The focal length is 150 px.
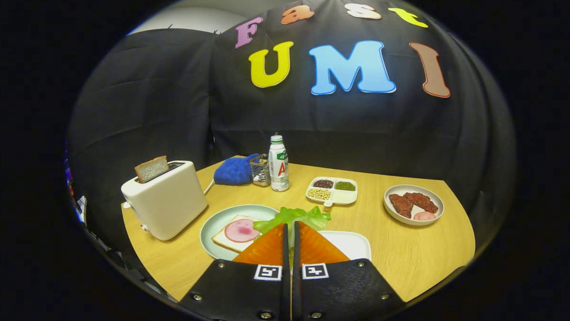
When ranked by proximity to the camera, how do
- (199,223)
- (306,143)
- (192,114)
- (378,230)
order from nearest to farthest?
1. (378,230)
2. (199,223)
3. (306,143)
4. (192,114)

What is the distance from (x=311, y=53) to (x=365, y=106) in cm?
37.3

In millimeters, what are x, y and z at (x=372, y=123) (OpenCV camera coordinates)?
(323, -162, 498)

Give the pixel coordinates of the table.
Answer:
(411, 251)

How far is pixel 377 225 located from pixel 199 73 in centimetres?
141.2

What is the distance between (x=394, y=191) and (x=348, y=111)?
0.373 metres

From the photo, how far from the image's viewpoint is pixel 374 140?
1.694 ft

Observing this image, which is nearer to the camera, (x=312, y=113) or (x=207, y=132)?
(x=312, y=113)

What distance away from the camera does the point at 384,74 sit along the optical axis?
15.55 inches

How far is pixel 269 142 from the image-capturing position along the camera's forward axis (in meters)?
0.816

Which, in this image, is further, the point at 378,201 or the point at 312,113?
the point at 312,113

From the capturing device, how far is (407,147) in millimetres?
448

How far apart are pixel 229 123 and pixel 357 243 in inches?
39.25

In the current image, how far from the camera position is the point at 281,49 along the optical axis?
1.984 feet

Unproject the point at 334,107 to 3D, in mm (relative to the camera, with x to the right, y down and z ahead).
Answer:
(194, -245, 561)

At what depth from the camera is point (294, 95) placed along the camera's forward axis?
653 millimetres

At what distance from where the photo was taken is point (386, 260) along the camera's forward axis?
0.175m

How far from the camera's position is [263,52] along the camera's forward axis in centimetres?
67.0
